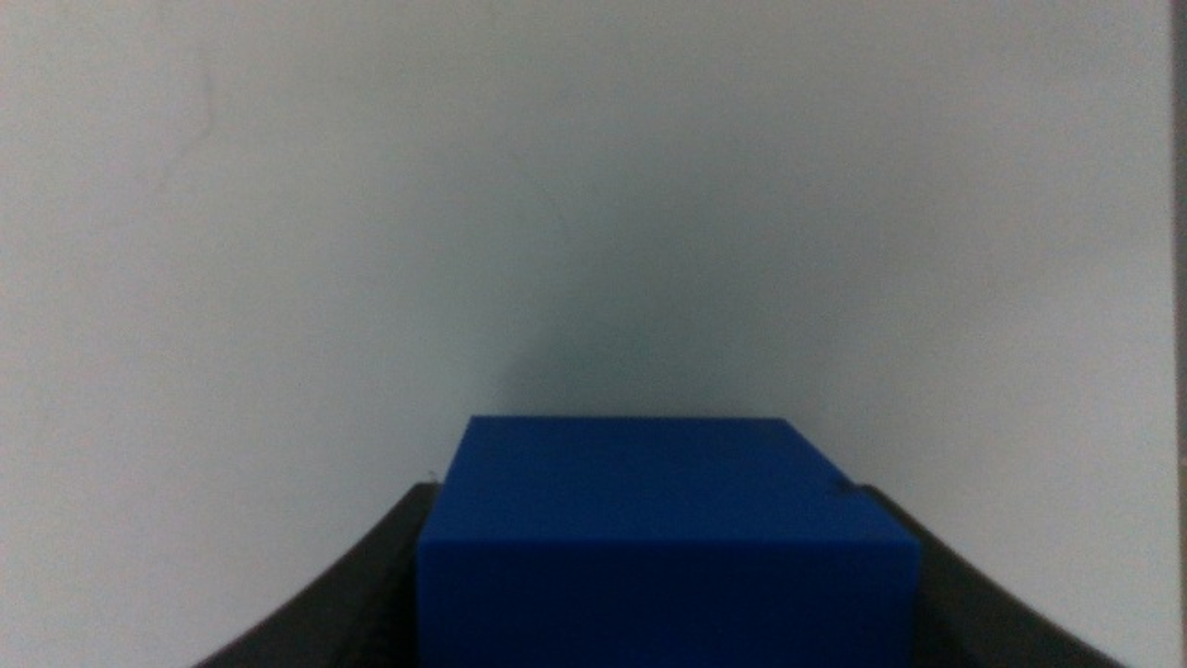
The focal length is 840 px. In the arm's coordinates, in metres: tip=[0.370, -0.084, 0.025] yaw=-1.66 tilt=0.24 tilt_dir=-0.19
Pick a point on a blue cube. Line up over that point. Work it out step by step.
Blue cube: at (663, 539)
Going straight down, the gripper lands at: (640, 555)
Error right in the image ≈ 0.001 m
Error up in the image ≈ 0.010 m
Image right, in the arm's axes = (cos(yaw), sin(yaw)) = (cos(-1.66), sin(-1.66)) = (-0.089, -0.996)
Image up, in the arm's axes = (-sin(yaw), cos(yaw)) = (0.996, -0.089)
Move = error right × image right + error up × image up = 0.001 × (-0.089, -0.996) + 0.010 × (0.996, -0.089) = (0.010, -0.002) m
New position = tip + move = (0.370, -0.084) + (0.010, -0.002) = (0.380, -0.086) m
Length of the move = √(0.010² + (-0.002)²) = 0.010 m
Lined up already (within 0.02 m)? 0.010 < 0.02, so yes
